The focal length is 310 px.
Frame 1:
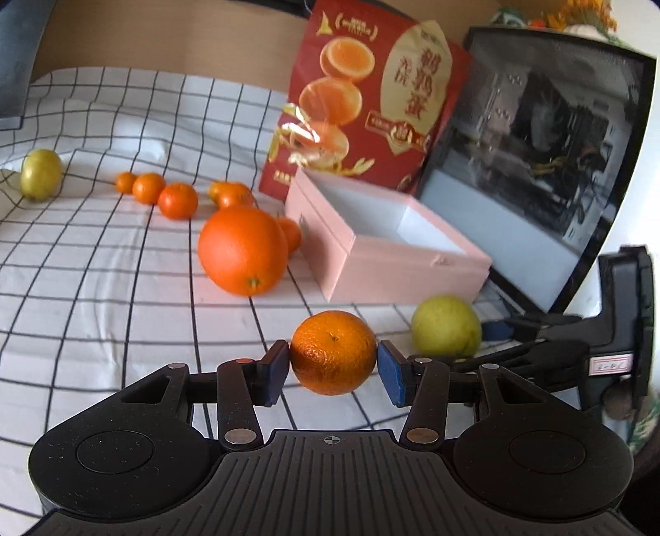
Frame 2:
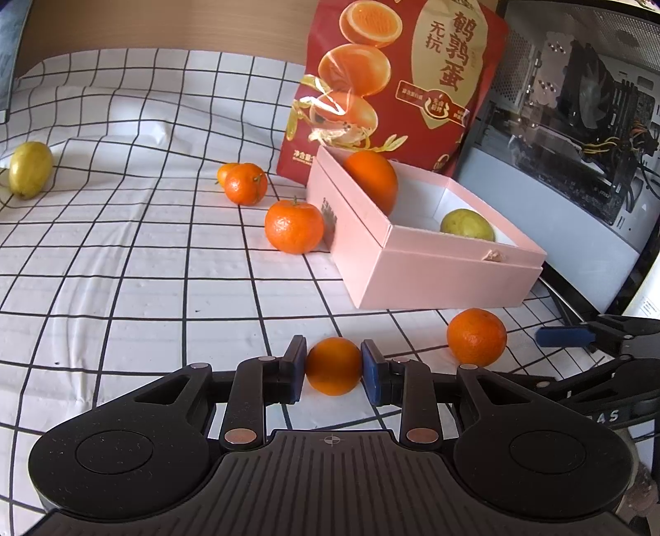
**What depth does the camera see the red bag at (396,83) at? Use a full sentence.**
Along the camera's viewing axis, the red bag at (396,83) is 32.6 cm out.

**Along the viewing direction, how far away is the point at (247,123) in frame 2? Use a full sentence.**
Seen from the camera, the point at (247,123) in frame 2 lies at a depth of 39.1 cm.

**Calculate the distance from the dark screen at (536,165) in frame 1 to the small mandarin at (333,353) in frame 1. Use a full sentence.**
From the dark screen at (536,165) in frame 1 to the small mandarin at (333,353) in frame 1 it is 45.1 cm.

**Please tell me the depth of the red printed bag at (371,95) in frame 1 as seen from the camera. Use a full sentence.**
The distance between the lens and the red printed bag at (371,95) in frame 1 is 39.0 cm.

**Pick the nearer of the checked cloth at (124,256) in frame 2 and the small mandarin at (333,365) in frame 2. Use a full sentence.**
Of the checked cloth at (124,256) in frame 2 and the small mandarin at (333,365) in frame 2, nearest the camera position is the small mandarin.

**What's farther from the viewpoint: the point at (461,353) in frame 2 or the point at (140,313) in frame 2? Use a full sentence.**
Given the point at (461,353) in frame 2 and the point at (140,313) in frame 2, the farther one from the lens is the point at (461,353) in frame 2.

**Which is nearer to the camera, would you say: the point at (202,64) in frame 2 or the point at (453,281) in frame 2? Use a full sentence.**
Out of the point at (202,64) in frame 2 and the point at (453,281) in frame 2, closest to the camera is the point at (453,281) in frame 2.

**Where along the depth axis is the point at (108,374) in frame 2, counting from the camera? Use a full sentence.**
The photo places the point at (108,374) in frame 2 at a depth of 12.0 cm.

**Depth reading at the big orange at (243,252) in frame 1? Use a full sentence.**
The range from the camera to the big orange at (243,252) in frame 1 is 20.7 cm.

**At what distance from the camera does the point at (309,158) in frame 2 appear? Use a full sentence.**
Along the camera's viewing axis, the point at (309,158) in frame 2 is 38.6 cm out.

